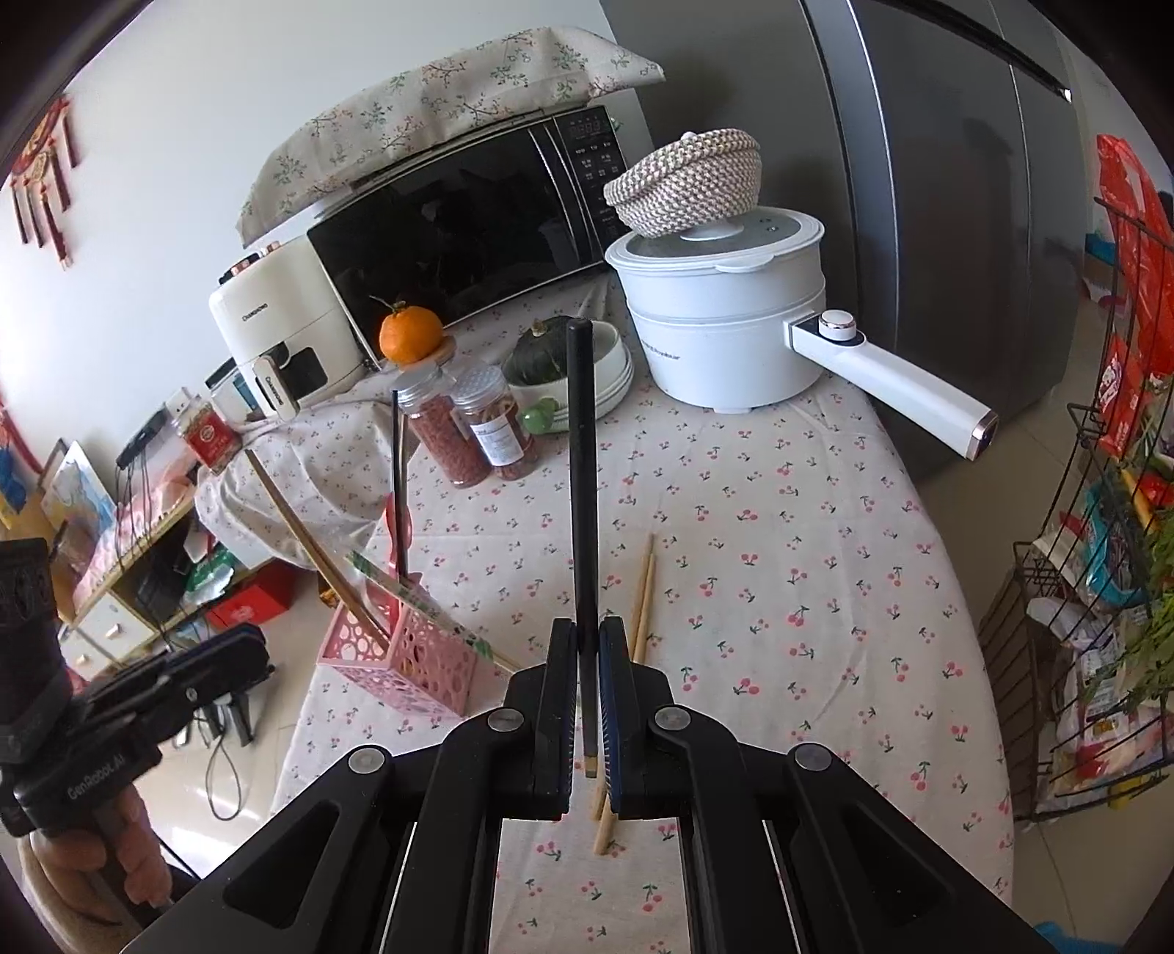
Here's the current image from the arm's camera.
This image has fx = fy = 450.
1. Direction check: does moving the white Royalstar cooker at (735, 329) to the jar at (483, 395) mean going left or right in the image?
Left.
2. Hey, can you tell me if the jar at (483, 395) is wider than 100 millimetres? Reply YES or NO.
NO.
